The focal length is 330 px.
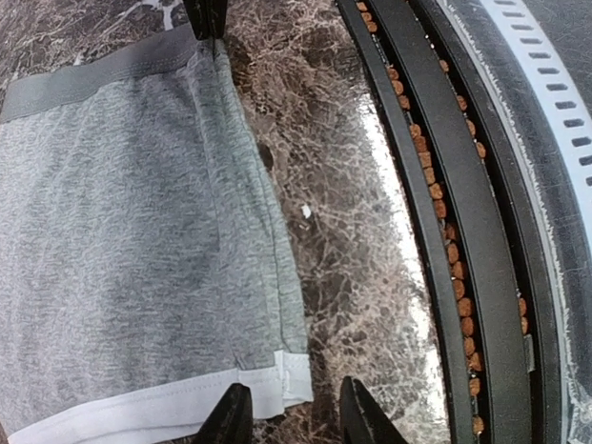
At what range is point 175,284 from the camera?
12.9 centimetres

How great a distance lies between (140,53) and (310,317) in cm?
17.0

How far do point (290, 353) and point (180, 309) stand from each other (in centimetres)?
4.9

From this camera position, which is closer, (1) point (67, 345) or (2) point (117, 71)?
(1) point (67, 345)

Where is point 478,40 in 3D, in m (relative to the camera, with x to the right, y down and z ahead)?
(0.099, -0.097, 0.139)

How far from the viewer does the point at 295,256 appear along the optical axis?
0.425ft

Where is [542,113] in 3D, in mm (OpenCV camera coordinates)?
(126, -55, 128)

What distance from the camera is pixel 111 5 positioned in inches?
6.94

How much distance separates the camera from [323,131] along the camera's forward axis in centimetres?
13.9

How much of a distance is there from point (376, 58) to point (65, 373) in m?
0.214

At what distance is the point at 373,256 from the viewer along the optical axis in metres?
0.127

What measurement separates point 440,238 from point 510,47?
0.120 metres

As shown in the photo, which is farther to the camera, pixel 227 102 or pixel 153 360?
pixel 227 102

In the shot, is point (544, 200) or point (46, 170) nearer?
point (544, 200)

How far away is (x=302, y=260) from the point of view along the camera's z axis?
0.129 m

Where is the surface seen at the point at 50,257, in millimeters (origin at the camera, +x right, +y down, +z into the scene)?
(-124, 18, 132)

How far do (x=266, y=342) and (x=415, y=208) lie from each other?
0.080 m

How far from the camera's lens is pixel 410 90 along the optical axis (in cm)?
14.1

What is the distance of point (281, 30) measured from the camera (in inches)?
6.03

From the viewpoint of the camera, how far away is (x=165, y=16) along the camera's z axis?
165 millimetres

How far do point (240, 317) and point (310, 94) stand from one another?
102 millimetres
